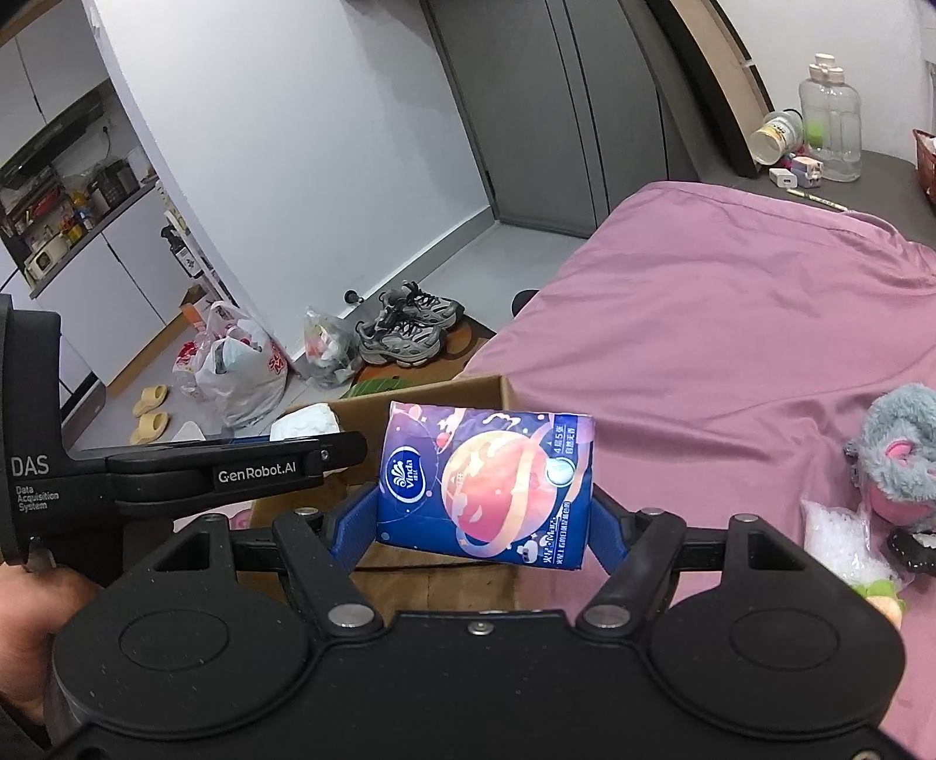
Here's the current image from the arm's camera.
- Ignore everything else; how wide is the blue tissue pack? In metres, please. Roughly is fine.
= 0.04
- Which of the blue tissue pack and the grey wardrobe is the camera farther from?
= grey wardrobe
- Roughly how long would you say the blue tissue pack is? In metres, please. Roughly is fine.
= 0.06
